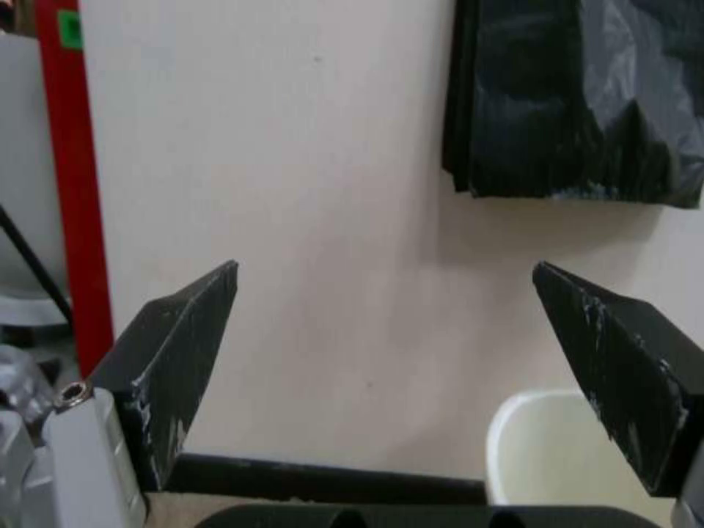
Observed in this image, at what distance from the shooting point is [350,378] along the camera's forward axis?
0.51m

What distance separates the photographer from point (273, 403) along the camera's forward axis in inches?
20.64

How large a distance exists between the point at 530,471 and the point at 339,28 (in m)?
0.40

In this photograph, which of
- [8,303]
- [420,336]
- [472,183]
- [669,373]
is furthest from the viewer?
[8,303]

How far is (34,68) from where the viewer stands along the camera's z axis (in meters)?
0.61

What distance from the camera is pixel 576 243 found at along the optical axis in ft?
1.50

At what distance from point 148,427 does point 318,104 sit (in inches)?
15.08

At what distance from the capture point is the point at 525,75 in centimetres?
35.2

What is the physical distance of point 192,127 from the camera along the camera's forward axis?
16.83 inches

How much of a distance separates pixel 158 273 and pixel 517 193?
44.5 cm

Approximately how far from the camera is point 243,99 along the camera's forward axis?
0.42 meters

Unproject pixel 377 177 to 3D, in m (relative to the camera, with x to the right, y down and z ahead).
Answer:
(0.030, -0.080, 0.440)

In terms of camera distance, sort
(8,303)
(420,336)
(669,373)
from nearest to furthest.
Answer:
(669,373)
(420,336)
(8,303)

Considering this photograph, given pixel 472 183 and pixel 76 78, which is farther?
pixel 76 78

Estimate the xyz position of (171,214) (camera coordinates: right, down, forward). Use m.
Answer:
(-0.231, -0.048, 0.454)

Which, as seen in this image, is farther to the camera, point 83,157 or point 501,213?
point 83,157

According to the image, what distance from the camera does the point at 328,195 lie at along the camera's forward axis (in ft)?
1.46

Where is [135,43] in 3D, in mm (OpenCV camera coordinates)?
(-249, -190, 406)

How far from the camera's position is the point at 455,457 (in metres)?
0.55

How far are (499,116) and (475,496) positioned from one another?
0.44 m

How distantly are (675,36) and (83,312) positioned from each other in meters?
0.89

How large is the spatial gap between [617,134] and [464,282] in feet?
0.67

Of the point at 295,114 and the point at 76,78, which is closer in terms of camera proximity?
the point at 295,114
